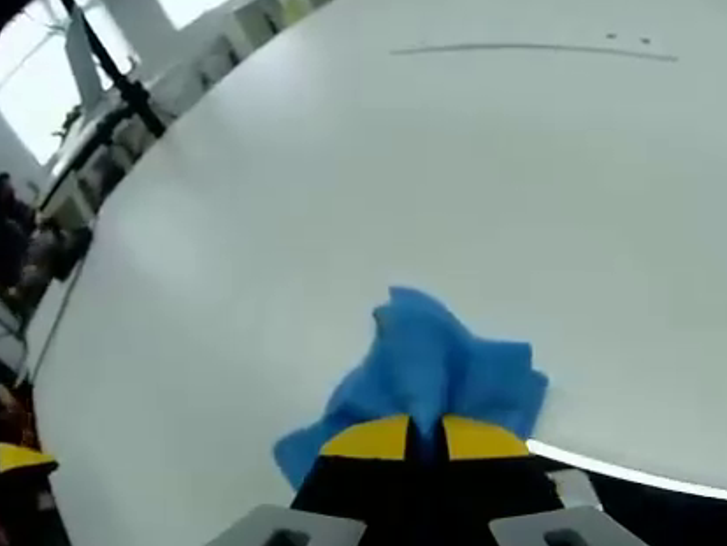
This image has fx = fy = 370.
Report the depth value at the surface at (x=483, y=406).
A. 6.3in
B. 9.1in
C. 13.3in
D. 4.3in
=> D
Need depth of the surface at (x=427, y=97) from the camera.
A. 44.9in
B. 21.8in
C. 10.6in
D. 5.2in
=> C
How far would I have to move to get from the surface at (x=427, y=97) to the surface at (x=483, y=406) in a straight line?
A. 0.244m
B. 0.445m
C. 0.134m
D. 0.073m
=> A
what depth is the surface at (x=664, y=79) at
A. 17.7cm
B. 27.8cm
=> A
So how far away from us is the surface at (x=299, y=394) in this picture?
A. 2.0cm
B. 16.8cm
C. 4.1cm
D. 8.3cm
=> B
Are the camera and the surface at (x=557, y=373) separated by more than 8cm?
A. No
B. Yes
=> B
